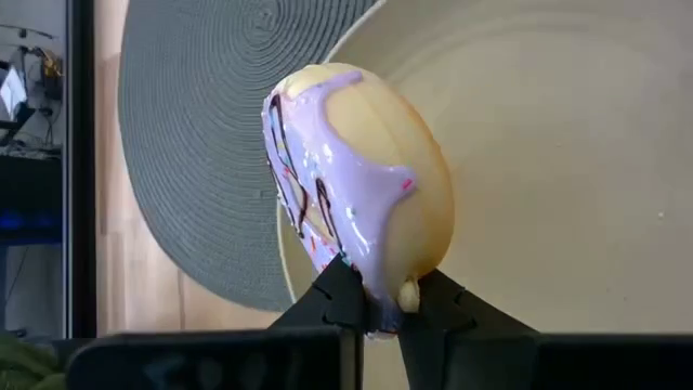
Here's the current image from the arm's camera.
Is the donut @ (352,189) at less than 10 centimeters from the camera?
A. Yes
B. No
A
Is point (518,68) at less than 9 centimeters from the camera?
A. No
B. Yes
A
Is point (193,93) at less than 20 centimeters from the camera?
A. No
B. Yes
A
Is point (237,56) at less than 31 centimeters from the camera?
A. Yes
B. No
A
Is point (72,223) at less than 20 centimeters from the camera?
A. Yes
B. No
B
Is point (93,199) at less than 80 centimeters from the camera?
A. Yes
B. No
A
